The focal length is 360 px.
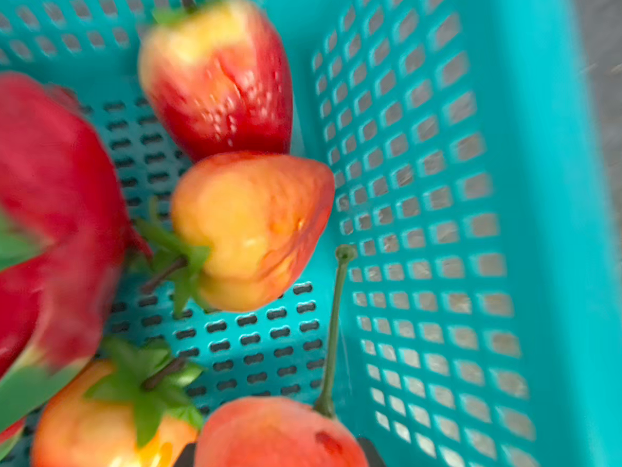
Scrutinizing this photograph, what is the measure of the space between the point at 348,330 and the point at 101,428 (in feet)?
0.371

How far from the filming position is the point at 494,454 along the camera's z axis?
0.359 feet

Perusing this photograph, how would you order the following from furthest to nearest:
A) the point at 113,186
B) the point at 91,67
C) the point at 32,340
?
the point at 91,67, the point at 113,186, the point at 32,340

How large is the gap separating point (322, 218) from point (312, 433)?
95mm

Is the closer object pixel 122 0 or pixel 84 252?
pixel 84 252

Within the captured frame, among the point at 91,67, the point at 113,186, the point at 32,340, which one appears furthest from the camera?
the point at 91,67

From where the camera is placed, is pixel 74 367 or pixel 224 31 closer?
pixel 74 367

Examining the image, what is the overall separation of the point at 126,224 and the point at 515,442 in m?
0.142

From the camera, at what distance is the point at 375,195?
15.1cm

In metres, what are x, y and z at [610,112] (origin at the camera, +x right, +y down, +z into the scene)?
(0.167, -0.063, 0.229)

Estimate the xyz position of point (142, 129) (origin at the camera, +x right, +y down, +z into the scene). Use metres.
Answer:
(-0.084, -0.048, 0.172)

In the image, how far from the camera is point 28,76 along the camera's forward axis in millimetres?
157

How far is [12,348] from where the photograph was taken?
8.6 cm

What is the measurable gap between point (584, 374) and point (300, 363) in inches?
4.56

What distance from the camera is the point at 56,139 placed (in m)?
0.103

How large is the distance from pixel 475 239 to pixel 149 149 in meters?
0.147

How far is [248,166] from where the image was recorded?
13.0 cm

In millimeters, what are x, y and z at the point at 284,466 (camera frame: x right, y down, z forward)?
(-5, 40, 62)

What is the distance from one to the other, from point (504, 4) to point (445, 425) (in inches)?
4.66

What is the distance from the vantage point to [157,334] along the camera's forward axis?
0.164 m

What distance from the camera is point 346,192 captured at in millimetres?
167

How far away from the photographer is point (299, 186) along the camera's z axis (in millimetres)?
137

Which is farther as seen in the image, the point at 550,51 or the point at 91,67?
the point at 91,67
